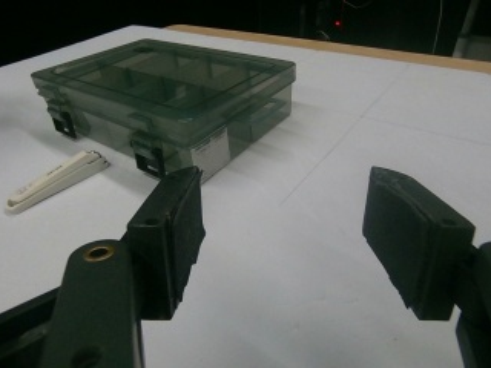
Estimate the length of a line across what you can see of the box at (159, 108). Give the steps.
True span ≈ 20.2 cm
Endpoints: (39, 90), (273, 126)
Span in the image = √((273 - 39)² + (126 - 90)²) = 237 px
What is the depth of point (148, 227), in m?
0.070
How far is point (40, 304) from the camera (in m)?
0.064
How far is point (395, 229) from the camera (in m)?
0.085
